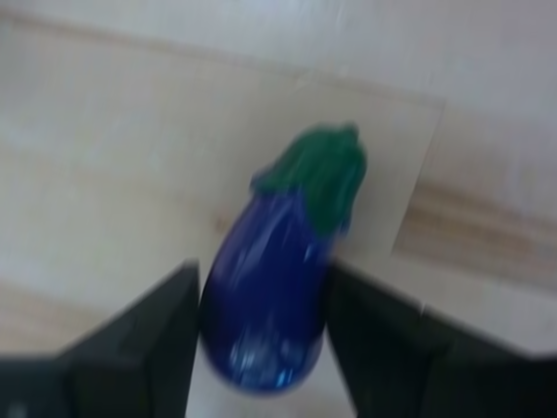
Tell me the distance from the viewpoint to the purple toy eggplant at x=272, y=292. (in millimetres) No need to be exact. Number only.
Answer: 90
